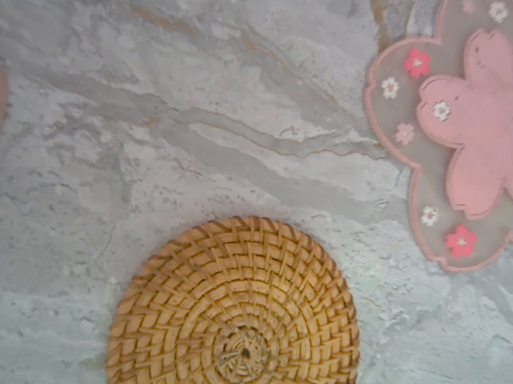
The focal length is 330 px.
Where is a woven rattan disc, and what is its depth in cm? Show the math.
Location: (232, 345)
Opposite edges: (107, 356), (358, 342)
Apparent size = √((358 - 107)² + (356 - 342)²) = 251 px
Actual size ≈ 10.6 cm
Depth = focal length × actual size / apparent size = 330 × 10.6 / 251 = 13.9 cm
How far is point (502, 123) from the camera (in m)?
0.188
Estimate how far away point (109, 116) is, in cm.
13.8
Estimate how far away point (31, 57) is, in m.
0.132
